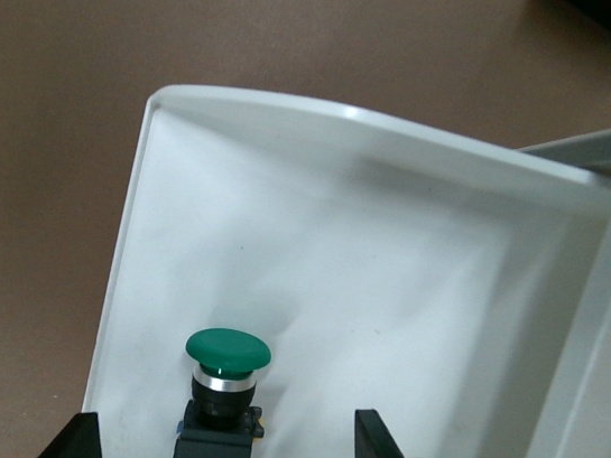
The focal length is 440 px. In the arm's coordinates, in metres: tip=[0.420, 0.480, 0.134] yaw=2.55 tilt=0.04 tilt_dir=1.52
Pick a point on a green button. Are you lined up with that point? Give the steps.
Green button: pixel (228, 411)
Where the gripper would land: (229, 393)
Offset right in the picture: about -0.001 m
Offset up in the picture: about -0.010 m
Picture right, in the arm's axes = (cos(yaw), sin(yaw)) = (cos(2.55), sin(2.55)) = (-0.830, 0.558)
Picture up, in the arm's axes = (-sin(yaw), cos(yaw)) = (-0.558, -0.830)
Move = offset right * picture right + offset up * picture up = -0.001 * (-0.830, 0.558) + (-0.010) * (-0.558, -0.830) = (0.006, 0.008) m
New position = tip + move = (0.420, 0.480) + (0.006, 0.008) = (0.426, 0.488) m
Length of the move = sqrt(0.006^2 + 0.008^2) = 0.010 m
Lined up (within 0.02 m)? 0.010 < 0.02, so yes
